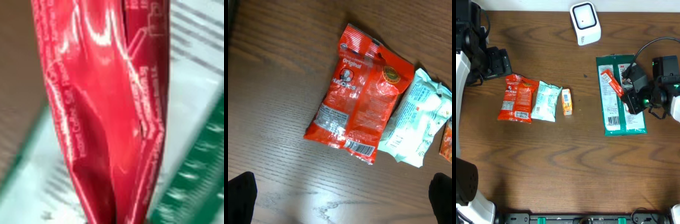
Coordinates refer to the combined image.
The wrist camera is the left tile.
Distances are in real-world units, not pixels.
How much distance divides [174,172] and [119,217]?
0.260 feet

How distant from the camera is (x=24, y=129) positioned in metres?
0.182

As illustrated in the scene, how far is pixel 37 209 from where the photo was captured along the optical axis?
170 mm

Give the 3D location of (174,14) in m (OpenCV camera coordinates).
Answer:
(0.021, -0.033, 0.162)

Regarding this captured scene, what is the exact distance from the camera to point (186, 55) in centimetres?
16.0

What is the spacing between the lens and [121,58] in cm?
8.2

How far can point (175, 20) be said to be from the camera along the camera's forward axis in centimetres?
16.2

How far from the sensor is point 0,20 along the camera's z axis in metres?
0.186

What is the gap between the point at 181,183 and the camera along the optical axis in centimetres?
15.9

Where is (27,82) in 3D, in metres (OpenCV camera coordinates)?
(-0.032, -0.011, 0.183)

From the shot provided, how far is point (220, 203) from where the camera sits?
0.505 ft

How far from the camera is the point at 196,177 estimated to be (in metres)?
0.157

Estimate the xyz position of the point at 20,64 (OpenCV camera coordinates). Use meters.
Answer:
(-0.035, -0.018, 0.184)

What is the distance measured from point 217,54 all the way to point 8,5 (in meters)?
0.083
